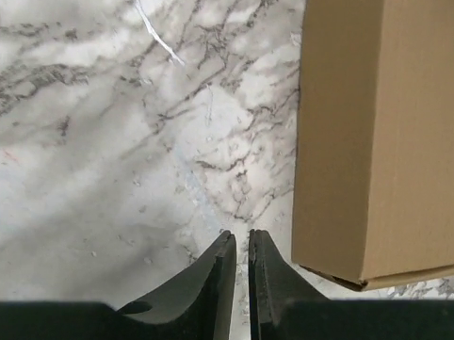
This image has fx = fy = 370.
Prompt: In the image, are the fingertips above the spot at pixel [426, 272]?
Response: yes

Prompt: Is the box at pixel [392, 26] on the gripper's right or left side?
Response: right

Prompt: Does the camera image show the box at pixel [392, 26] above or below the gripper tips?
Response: above

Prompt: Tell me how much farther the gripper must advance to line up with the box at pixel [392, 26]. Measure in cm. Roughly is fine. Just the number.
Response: 9

